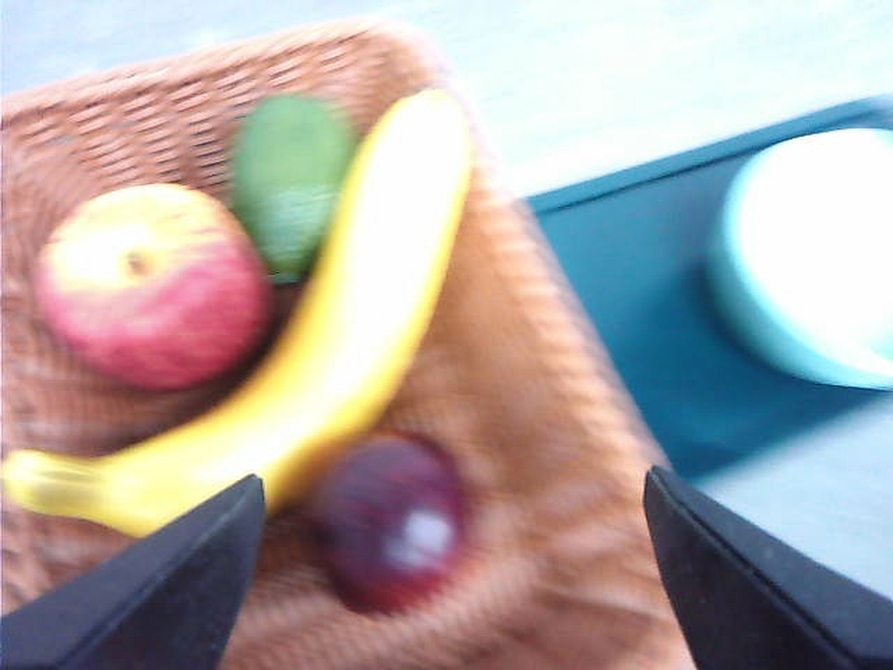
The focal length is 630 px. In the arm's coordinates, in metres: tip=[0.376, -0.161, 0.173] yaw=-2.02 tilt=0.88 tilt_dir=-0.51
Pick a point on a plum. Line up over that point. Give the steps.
Plum: at (392, 521)
Spot straight below the gripper: (441, 567)
Gap right in the image ≈ -0.015 m
Gap up in the image ≈ 0.011 m
Image right, in the arm's axes = (cos(yaw), sin(yaw)) = (cos(-2.02), sin(-2.02)) = (-0.434, -0.901)
Image up, in the arm's axes = (-sin(yaw), cos(yaw)) = (0.901, -0.434)
Move = gap right * image right + gap up * image up = -0.015 * (-0.434, -0.901) + 0.011 * (0.901, -0.434) = (0.016, 0.009) m
Goal = tip + move = (0.376, -0.161) + (0.016, 0.009) = (0.392, -0.152) m
Length of the move = sqrt(0.016^2 + 0.009^2) = 0.018 m
Lined up before the move (within 0.02 m)? 0.018 < 0.02, so yes
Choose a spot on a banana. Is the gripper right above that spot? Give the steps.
Banana: at (336, 337)
Spot straight below the gripper: (441, 567)
Gap right in the image ≈ -0.038 m
Gap up in the image ≈ 0.079 m
Image right, in the arm's axes = (cos(yaw), sin(yaw)) = (cos(-2.02), sin(-2.02)) = (-0.434, -0.901)
Image up, in the arm's axes = (-sin(yaw), cos(yaw)) = (0.901, -0.434)
Move = gap right * image right + gap up * image up = -0.038 * (-0.434, -0.901) + 0.079 * (0.901, -0.434) = (0.088, 0.000) m
Goal = tip + move = (0.376, -0.161) + (0.088, 0.000) = (0.464, -0.161) m
Length of the move = sqrt(0.088^2 + 0.000^2) = 0.088 m
Lined up (within 0.02 m)? 0.088 >= 0.02, so no
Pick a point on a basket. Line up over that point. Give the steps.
Basket: at (558, 462)
Spot straight below the gripper: (441, 567)
Gap right in the image ≈ 0.044 m
Gap up in the image ≈ 0.040 m
Image right, in the arm's axes = (cos(yaw), sin(yaw)) = (cos(-2.02), sin(-2.02)) = (-0.434, -0.901)
Image up, in the arm's axes = (-sin(yaw), cos(yaw)) = (0.901, -0.434)
Move = gap right * image right + gap up * image up = 0.044 * (-0.434, -0.901) + 0.040 * (0.901, -0.434) = (0.017, -0.057) m
Goal = tip + move = (0.376, -0.161) + (0.017, -0.057) = (0.393, -0.218) m
Length of the move = sqrt(0.017^2 + (-0.057)^2) = 0.059 m
Lined up before the move (within 0.02 m)? 0.059 >= 0.02, so no
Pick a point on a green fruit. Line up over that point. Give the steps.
Green fruit: at (290, 180)
Spot straight below the gripper: (441, 567)
Gap right in the image ≈ -0.060 m
Gap up in the image ≈ 0.141 m
Image right, in the arm's axes = (cos(yaw), sin(yaw)) = (cos(-2.02), sin(-2.02)) = (-0.434, -0.901)
Image up, in the arm's axes = (-sin(yaw), cos(yaw)) = (0.901, -0.434)
Move = gap right * image right + gap up * image up = -0.060 * (-0.434, -0.901) + 0.141 * (0.901, -0.434) = (0.153, -0.007) m
Goal = tip + move = (0.376, -0.161) + (0.153, -0.007) = (0.529, -0.168) m
Length of the move = sqrt(0.153^2 + (-0.007)^2) = 0.153 m
Lined up before the move (within 0.02 m)? 0.153 >= 0.02, so no
